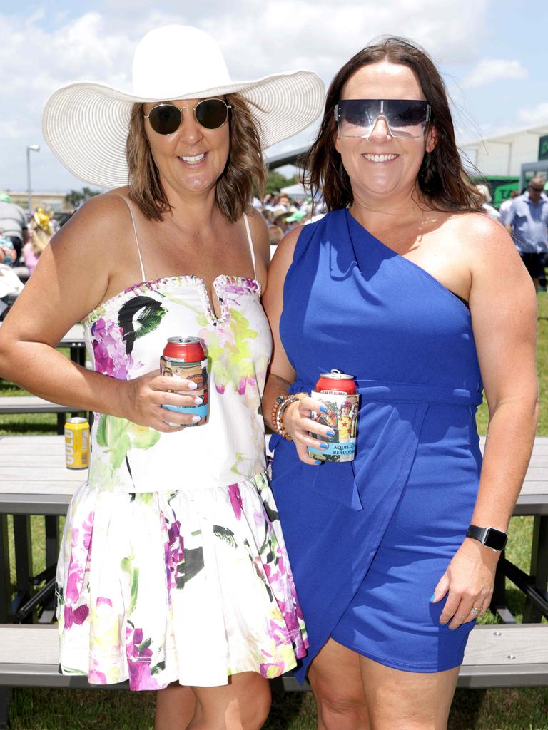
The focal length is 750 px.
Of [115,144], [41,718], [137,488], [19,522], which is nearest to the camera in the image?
[137,488]

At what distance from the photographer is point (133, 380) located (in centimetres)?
182

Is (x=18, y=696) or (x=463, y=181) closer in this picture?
(x=463, y=181)

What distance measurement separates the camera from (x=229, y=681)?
1897 mm

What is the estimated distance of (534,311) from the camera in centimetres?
176

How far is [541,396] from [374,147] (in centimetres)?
701

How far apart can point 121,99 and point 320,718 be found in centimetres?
182

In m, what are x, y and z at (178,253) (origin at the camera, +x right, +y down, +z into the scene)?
(-0.26, -0.30, 2.01)

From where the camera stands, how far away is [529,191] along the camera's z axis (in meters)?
13.7

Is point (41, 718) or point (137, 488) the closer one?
point (137, 488)

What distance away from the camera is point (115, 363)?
75.5 inches

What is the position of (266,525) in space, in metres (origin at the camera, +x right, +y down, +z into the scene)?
(-0.02, 0.43, 2.00)

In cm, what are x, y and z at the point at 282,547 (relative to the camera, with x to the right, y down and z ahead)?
(2, 50, 204)

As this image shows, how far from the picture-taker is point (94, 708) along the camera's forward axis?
322 centimetres

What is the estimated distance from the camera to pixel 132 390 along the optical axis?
1798mm

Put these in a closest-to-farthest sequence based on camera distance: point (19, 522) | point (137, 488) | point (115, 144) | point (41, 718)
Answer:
point (137, 488), point (115, 144), point (41, 718), point (19, 522)

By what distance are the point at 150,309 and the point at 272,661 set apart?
3.07 ft

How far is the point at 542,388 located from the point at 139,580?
7482 millimetres

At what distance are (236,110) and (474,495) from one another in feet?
4.30

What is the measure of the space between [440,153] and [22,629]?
2277mm

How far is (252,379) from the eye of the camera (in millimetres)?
2025

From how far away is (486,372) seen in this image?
1791 millimetres

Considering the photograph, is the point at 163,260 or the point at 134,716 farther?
the point at 134,716
